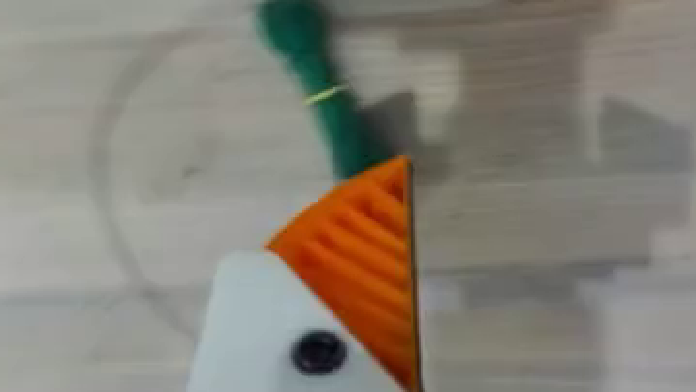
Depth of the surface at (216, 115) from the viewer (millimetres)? 390 mm or so.
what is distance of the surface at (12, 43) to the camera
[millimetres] About 399 mm.
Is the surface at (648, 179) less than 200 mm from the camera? no
